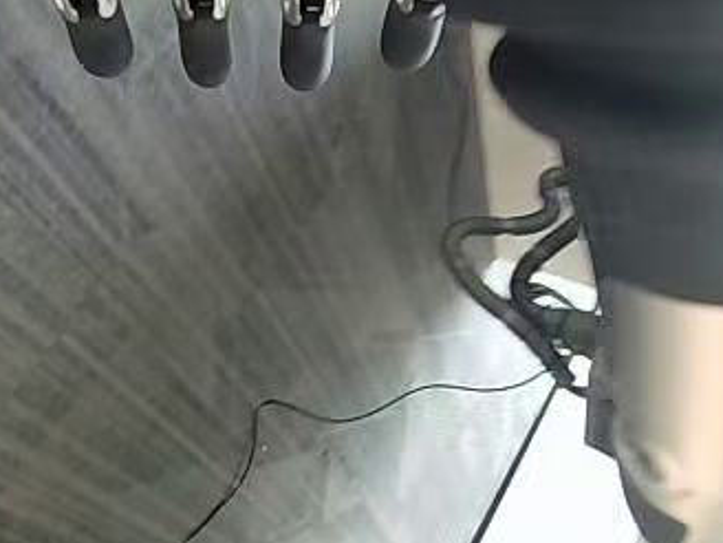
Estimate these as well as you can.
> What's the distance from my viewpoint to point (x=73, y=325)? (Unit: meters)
0.949 meters
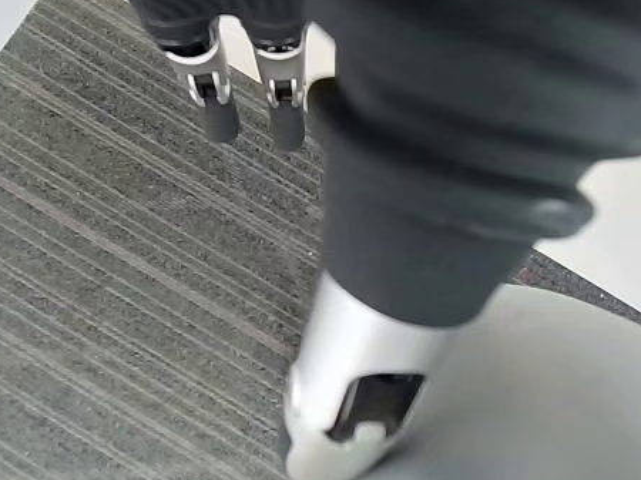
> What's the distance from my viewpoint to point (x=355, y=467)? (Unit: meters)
0.081 meters
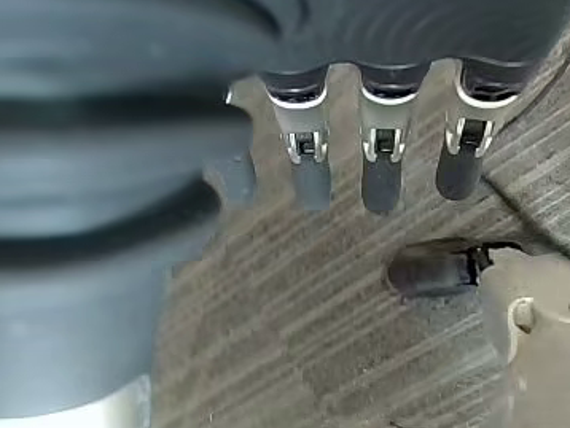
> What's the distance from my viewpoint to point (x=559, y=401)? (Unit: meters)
0.213 meters
